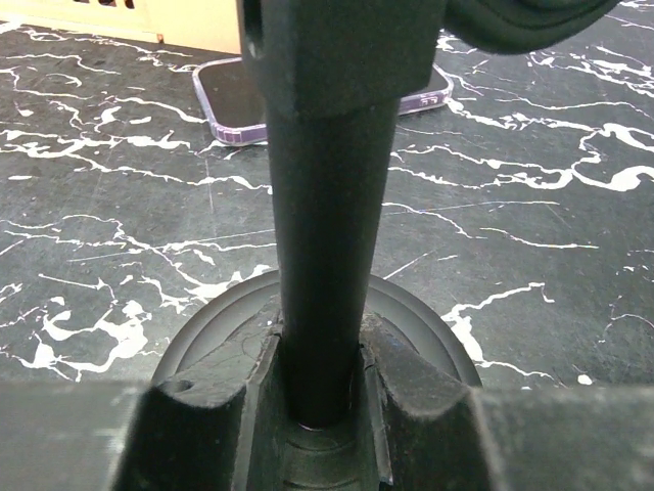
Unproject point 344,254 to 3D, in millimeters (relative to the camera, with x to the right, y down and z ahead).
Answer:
(3, 1, 72)

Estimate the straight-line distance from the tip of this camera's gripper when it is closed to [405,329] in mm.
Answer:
34

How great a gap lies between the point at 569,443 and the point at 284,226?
4.9 centimetres

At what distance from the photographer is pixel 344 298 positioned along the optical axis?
82mm

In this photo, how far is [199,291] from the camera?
181mm

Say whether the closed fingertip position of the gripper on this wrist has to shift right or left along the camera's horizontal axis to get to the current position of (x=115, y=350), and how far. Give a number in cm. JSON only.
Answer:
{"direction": "left", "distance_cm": 7.6}

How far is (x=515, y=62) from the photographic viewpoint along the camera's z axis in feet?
1.03

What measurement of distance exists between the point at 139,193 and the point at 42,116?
9.7 cm

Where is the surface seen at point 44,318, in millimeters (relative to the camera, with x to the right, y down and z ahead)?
(-110, 29, 170)

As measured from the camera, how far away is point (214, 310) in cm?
16.2

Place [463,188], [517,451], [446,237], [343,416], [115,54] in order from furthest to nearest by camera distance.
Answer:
1. [115,54]
2. [463,188]
3. [446,237]
4. [343,416]
5. [517,451]

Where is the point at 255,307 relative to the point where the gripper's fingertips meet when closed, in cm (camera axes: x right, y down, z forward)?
(-2.4, 0.4, 1.4)

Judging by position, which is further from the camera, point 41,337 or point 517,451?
point 41,337

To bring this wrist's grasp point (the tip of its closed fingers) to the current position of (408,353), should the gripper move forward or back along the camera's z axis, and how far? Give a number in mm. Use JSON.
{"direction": "back", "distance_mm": 56}

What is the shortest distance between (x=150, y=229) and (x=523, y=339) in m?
0.17

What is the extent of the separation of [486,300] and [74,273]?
0.17 m

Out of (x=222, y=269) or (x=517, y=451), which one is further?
(x=222, y=269)

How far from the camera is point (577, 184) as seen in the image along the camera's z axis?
23.2 cm

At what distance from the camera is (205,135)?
0.25 metres

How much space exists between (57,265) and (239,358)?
0.456 ft

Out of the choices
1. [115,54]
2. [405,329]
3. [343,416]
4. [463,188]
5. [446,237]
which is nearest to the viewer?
[343,416]

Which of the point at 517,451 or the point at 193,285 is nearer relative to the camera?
the point at 517,451

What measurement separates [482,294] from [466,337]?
2.3cm

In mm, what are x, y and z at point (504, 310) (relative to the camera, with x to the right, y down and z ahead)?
(73, 27, 180)

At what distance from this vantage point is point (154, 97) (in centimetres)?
27.1

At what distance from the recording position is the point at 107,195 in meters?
0.21

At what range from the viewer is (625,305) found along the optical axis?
18.4 cm
